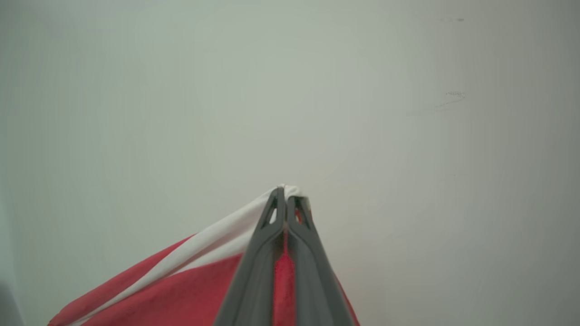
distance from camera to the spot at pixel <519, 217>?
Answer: 0.299 m.
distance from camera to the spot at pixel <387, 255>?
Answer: 0.328 m.
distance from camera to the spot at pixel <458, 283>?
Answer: 0.293 m.
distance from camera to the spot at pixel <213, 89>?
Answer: 0.492 m.
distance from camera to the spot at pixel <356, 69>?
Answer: 0.436 m.
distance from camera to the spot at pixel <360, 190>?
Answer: 0.346 m.
